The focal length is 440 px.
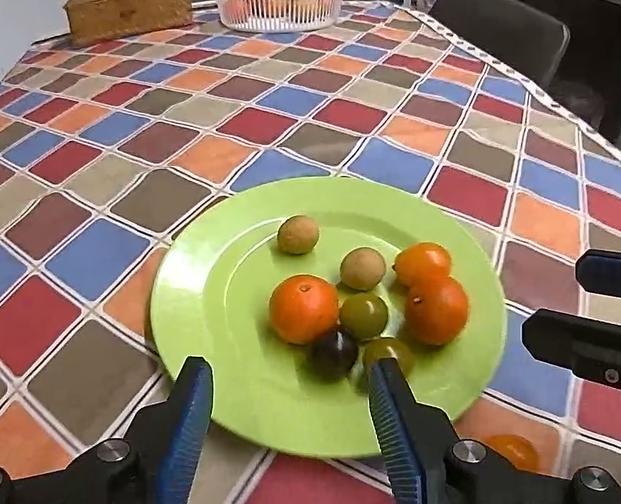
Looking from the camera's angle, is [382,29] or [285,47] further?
[382,29]

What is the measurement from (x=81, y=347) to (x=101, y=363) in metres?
0.020

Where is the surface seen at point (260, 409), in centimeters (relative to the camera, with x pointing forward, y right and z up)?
(20.8, -2.4, -7.9)

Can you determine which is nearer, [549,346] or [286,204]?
[549,346]

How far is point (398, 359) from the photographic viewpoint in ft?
0.721

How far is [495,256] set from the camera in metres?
0.316

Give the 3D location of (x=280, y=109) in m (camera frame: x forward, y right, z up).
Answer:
(0.477, -0.032, 0.160)

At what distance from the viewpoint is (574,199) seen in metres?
0.378

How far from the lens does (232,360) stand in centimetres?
23.6

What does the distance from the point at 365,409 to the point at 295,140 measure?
288 mm

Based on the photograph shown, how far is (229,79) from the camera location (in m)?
0.543

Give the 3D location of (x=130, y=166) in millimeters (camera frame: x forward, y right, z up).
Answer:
(394, -172, 83)

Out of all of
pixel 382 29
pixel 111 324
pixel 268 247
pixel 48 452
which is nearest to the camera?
pixel 48 452

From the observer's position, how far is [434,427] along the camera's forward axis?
9.1 cm

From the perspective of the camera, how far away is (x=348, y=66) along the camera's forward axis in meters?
0.588

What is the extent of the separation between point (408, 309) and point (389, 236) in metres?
0.085

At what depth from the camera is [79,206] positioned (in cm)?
34.9

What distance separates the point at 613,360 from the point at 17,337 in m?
0.323

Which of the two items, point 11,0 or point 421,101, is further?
point 11,0

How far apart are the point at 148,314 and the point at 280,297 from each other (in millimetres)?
93

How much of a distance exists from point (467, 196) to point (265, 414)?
0.861 ft

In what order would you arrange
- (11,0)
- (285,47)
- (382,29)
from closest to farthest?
(285,47) < (382,29) < (11,0)

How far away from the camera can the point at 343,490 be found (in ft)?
0.634
